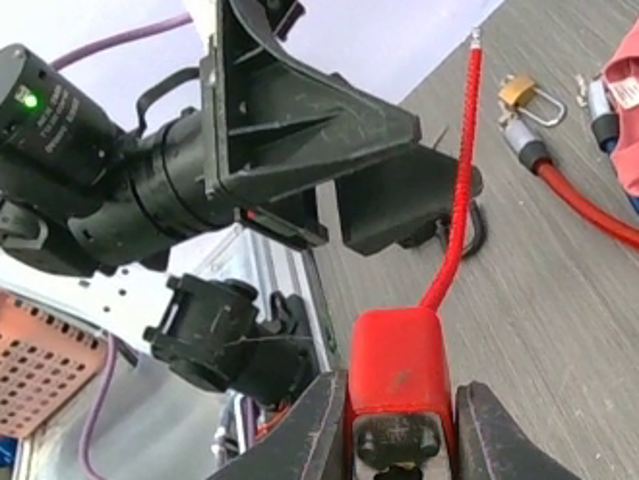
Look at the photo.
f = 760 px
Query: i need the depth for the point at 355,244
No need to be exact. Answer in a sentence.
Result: The point at 355,244 has a depth from the camera of 0.38 meters.
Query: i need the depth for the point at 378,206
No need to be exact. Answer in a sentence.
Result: The point at 378,206 has a depth from the camera of 0.37 meters.
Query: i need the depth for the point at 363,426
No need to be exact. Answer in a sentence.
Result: The point at 363,426 has a depth from the camera of 0.12 meters.
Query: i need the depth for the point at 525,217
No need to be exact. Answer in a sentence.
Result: The point at 525,217 has a depth from the camera of 0.60 meters.
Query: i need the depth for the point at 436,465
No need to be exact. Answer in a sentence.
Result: The point at 436,465 has a depth from the camera of 0.12 meters.
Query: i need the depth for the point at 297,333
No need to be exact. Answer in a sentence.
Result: The point at 297,333 has a depth from the camera of 0.74 meters.
